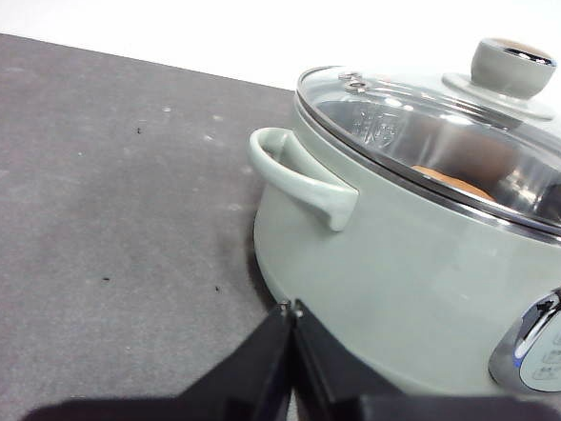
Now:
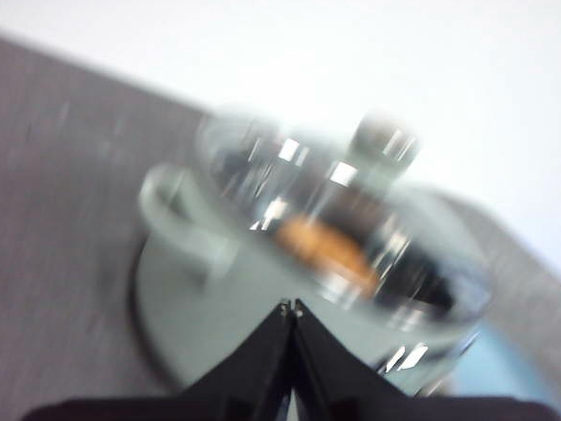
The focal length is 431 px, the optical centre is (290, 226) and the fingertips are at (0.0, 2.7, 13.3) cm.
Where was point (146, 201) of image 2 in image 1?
[253, 155]
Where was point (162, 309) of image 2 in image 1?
[284, 263]
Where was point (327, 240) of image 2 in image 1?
[454, 181]
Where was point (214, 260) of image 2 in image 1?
[335, 206]
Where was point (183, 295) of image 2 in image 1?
[306, 244]
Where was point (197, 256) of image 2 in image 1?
[316, 203]
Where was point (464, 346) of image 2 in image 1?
out of view
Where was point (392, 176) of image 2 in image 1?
[524, 104]
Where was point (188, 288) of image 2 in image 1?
[311, 235]
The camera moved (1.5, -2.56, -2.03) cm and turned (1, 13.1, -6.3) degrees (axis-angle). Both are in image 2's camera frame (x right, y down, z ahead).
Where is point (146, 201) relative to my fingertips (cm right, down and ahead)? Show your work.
Match in image 1: (253, 155)
Lens distortion: small
Corrected for the turn = (253, 155) rotated by (-1, -13.1, 6.3) degrees = (159, 150)
Shift in y = 150 - 201 = -51 px
Pixels from centre = 150 - 226 = -76 px
Depth = (focal length * move down - pixels from centre * move ahead) / shift = (431 * (-2.56) - (-76) * (-2.03)) / (-51) = (-1103.36 - 154.28) / (-51) = -1257.64 / (-51) = 24.7 cm
Right of the camera = (x - centre x) * depth / focal length = (146 - 290) * 24.7 / 431 = -8.3 cm
Down from the camera = (y - centre y) * depth / focal length = (201 - 226) * 24.7 / 431 = -1.4 cm
Offset = (right, down, depth) - fingertips = (-8.3, -1.4, 24.7) - (0.0, 2.7, 13.3) = (-8.3, -4.1, 11.4) cm
If I closed now, would that point be between the fingertips? no
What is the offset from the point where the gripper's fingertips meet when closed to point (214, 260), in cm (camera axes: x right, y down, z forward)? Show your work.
Match in image 1: (335, 206)
Lens distortion: small
Corrected for the turn = (335, 206) rotated by (-1, -13.1, 6.3) degrees = (238, 213)
Shift in y = 213 - 260 = -47 px
Pixels from centre = 213 - 226 = -13 px
Depth = (focal length * move down - pixels from centre * move ahead) / shift = (431 * (-2.56) - (-13) * (-2.03)) / (-47) = (-1103.36 - 26.39) / (-47) = -1129.75 / (-47) = 24.0 cm
Right of the camera = (x - centre x) * depth / focal length = (214 - 290) * 24.0 / 431 = -4.2 cm
Down from the camera = (y - centre y) * depth / focal length = (260 - 226) * 24.0 / 431 = 1.9 cm
Offset = (right, down, depth) - fingertips = (-4.2, 1.9, 24.0) - (0.0, 2.7, 13.3) = (-4.2, -0.8, 10.7) cm
If I closed now, would that point be between the fingertips? no
